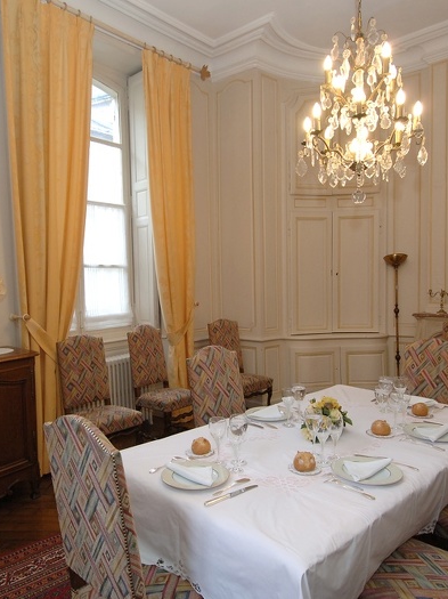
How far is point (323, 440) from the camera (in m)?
1.838
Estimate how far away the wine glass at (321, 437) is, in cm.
187.2
